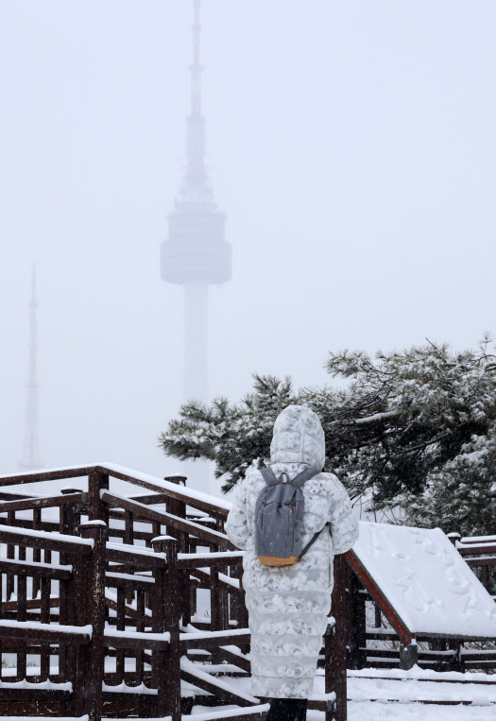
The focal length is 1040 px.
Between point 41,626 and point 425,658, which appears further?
point 425,658

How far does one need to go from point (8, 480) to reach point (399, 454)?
30.3ft

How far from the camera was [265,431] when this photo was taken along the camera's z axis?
15.5 meters

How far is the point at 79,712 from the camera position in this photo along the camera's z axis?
5.44 metres

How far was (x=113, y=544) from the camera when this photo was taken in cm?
591

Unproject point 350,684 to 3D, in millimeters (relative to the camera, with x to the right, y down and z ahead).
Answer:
(786, 2474, 7975)

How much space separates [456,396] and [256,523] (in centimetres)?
902

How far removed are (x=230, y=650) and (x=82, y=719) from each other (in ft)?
5.44

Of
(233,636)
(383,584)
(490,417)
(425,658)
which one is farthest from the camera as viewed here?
(490,417)

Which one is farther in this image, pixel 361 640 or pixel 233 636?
pixel 361 640

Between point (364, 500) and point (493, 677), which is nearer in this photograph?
point (493, 677)

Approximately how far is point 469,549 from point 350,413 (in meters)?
5.69

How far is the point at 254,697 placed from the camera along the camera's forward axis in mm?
6587

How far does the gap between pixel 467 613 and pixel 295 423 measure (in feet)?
11.7

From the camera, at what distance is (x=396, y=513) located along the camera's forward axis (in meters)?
17.8

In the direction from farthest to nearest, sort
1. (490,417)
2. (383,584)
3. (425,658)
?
(490,417), (425,658), (383,584)

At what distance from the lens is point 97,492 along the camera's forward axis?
21.4 ft

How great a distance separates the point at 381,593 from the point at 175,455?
914 centimetres

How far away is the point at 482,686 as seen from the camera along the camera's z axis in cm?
841

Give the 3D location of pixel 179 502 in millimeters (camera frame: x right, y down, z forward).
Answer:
(-446, 918, 6741)

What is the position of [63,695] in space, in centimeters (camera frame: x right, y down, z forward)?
(-98, 179, 554)

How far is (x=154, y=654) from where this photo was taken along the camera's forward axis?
5.88m

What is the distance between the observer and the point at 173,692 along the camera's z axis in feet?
19.1
